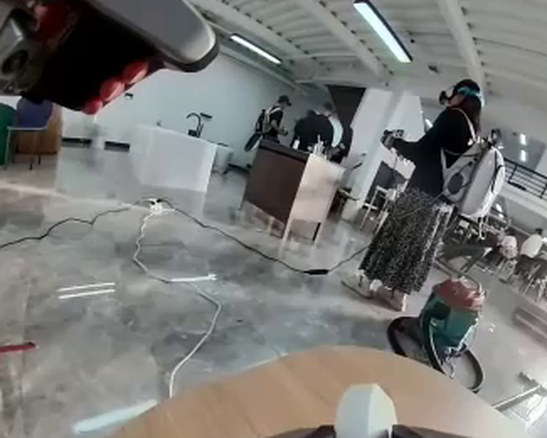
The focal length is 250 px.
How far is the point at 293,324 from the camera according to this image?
108.7cm

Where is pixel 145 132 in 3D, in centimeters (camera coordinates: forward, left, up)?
(290.5, 139.0, 96.5)

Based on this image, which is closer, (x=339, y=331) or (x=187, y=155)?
(x=339, y=331)

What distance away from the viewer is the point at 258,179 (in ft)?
8.80

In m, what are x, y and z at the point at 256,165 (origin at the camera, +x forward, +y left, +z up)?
(2.732, 0.174, 0.529)

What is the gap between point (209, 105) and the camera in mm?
5672

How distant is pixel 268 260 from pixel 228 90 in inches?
200.40

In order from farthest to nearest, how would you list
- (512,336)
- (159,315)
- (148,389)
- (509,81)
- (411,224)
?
(509,81), (512,336), (411,224), (159,315), (148,389)

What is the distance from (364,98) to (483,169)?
455.2cm

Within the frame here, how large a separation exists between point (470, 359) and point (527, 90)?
356.1 cm

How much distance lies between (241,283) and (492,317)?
8.623 ft

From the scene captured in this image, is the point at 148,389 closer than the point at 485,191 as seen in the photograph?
Yes

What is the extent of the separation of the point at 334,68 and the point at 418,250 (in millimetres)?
5261

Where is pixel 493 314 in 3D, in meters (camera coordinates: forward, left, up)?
(2.042, -2.482, -0.957)

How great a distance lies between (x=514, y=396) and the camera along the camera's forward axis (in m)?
0.72

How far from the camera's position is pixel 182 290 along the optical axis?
115.5 cm

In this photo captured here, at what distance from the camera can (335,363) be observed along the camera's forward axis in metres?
0.26

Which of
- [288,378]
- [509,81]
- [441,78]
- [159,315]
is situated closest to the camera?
[288,378]

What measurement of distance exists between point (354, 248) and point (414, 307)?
46.19 inches

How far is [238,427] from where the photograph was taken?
6.39 inches

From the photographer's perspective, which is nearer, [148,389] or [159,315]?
[148,389]

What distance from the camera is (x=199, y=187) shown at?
3.25 meters

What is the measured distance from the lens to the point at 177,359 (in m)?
0.76
